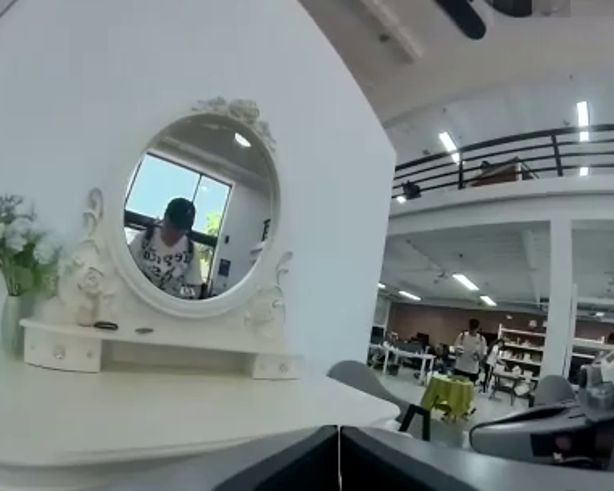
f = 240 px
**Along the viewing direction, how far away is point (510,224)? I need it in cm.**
216.0 cm.

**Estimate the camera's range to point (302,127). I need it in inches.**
37.4 in.

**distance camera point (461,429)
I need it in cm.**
190.8 cm.

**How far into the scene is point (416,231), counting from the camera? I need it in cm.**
297.4 cm.

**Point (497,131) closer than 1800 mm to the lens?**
No.

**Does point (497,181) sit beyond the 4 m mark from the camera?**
No.

